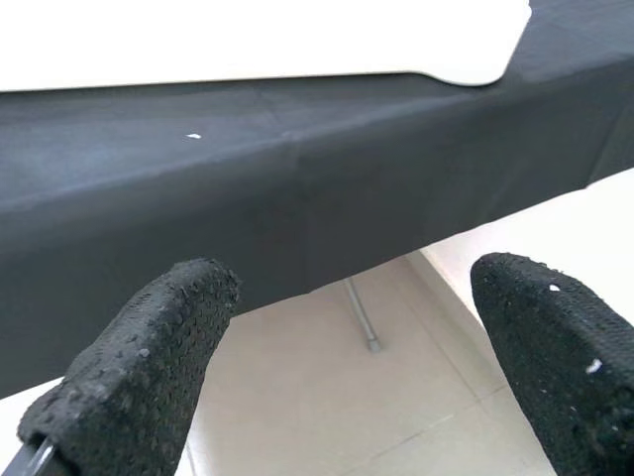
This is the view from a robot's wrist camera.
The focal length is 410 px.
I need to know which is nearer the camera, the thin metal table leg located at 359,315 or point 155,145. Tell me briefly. It looks like point 155,145 is nearer.
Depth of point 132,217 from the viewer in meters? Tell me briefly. Roughly 0.183 meters from the viewpoint.
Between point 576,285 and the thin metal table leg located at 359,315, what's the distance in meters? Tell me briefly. About 0.879 meters.
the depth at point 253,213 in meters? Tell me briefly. Maybe 0.207 meters.
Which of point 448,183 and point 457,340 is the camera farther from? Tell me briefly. Point 457,340 is farther.
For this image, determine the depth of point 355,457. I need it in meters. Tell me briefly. It's 0.767 meters away.
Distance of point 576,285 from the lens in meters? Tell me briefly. 0.076 meters.
